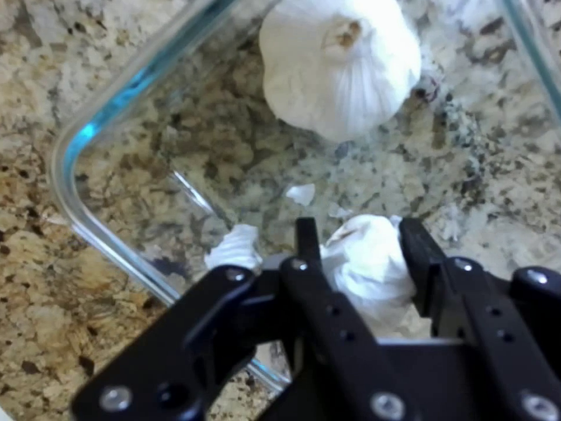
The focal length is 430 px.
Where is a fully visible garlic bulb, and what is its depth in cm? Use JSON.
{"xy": [339, 44], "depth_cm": 14.4}
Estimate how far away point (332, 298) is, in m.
0.10
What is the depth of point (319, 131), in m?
0.17
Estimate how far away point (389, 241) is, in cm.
15.4
